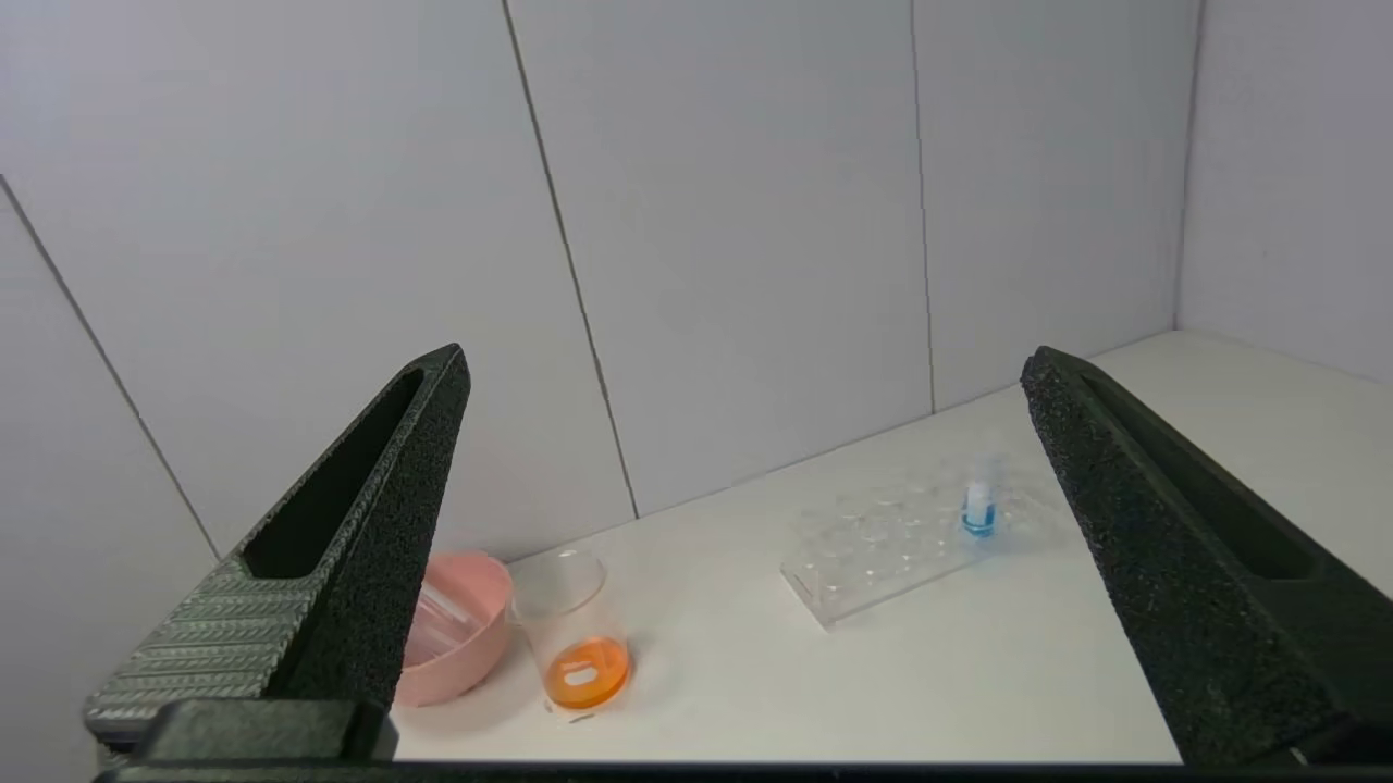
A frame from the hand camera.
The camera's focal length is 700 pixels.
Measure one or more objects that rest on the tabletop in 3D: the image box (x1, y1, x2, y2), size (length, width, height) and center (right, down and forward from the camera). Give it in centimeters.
clear plastic cup: [513, 550, 631, 711], [18.2, 8.5, 3.2], [-11.6, 20.3, 63.8] cm

